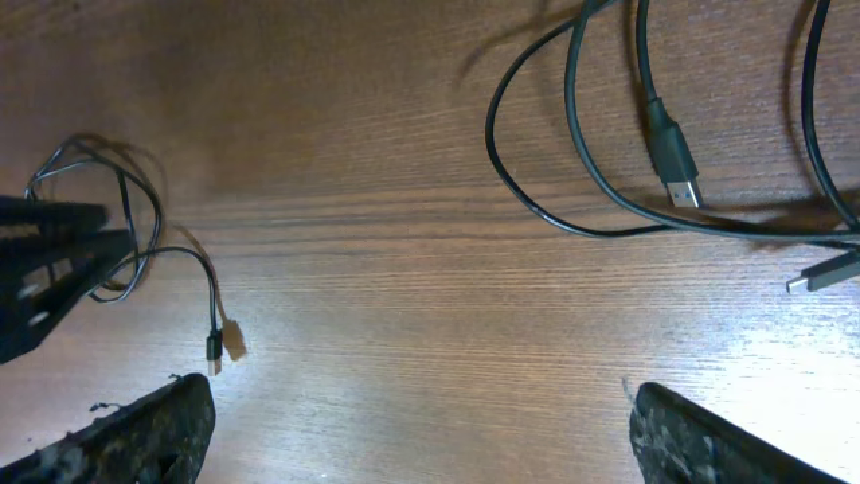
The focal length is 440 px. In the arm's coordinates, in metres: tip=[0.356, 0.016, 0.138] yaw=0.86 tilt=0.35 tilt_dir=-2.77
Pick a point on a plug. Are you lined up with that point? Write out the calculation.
Plug: at (669, 153)
Where the gripper would land: (514, 237)
Error right in the image ≈ 0.065 m
Error up in the image ≈ 0.045 m
Image right, in the arm's axes = (cos(yaw), sin(yaw)) = (cos(0.86), sin(0.86)) = (0.652, 0.758)
Image up, in the arm's axes = (-sin(yaw), cos(yaw)) = (-0.758, 0.652)
Move = error right · image right + error up · image up = 0.065 · (0.652, 0.758) + 0.045 · (-0.758, 0.652) = (0.008, 0.079) m
Goal = tip + move = (0.356, 0.016) + (0.008, 0.079) = (0.364, 0.095) m
Distance to move = √(0.008² + 0.079²) = 0.079 m
Lined up (within 0.02 m)? 0.079 ≥ 0.02, so no
